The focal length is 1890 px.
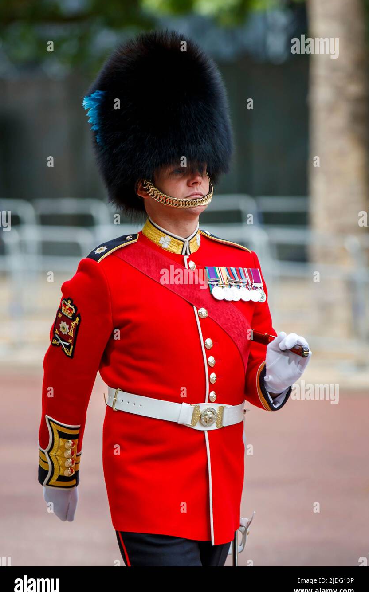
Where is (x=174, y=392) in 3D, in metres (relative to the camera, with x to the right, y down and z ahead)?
(-0.03, 0.29, 5.68)

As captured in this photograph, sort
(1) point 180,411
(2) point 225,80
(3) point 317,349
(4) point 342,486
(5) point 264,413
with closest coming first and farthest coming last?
(1) point 180,411 < (4) point 342,486 < (5) point 264,413 < (3) point 317,349 < (2) point 225,80

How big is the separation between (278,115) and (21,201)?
17.2 ft

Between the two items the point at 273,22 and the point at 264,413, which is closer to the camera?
the point at 264,413

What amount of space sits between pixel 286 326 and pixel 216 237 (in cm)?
1374

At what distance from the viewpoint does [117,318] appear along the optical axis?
568 centimetres

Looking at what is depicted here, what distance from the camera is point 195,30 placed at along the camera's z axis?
34.7m

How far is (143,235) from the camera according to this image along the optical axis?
238 inches

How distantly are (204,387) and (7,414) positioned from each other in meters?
9.47

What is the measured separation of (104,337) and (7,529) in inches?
188

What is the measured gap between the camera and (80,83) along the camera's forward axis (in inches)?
1296

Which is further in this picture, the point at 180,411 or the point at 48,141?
the point at 48,141

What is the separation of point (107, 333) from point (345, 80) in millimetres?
13708

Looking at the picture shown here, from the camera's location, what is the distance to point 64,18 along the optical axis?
105 feet

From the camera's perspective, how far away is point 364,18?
19.6 meters

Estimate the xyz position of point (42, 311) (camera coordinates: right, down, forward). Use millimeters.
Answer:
(-1677, 184, 22390)

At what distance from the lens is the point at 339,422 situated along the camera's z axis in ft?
46.7

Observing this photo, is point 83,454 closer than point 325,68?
Yes

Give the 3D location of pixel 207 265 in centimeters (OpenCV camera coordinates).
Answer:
(7, -10, 605)

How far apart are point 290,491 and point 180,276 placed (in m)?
5.76

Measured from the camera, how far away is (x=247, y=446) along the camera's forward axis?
517 inches

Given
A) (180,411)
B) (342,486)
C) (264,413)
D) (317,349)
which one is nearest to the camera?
(180,411)

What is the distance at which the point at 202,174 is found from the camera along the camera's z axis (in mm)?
5836
